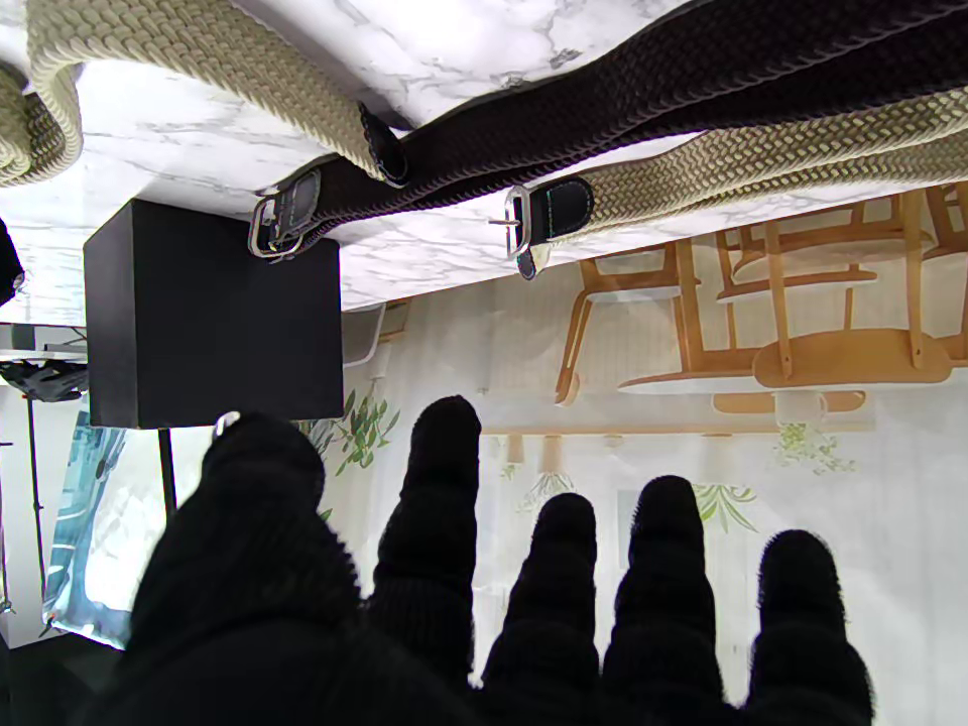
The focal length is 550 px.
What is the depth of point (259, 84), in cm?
19.3
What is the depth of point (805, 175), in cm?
27.4
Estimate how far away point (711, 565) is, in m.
0.60
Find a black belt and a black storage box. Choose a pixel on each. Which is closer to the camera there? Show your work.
Black belt: at (706, 74), depth ≈ 18.2 cm
Black storage box: at (213, 324), depth ≈ 37.7 cm
Depths: 18.2 < 37.7
Answer: black belt
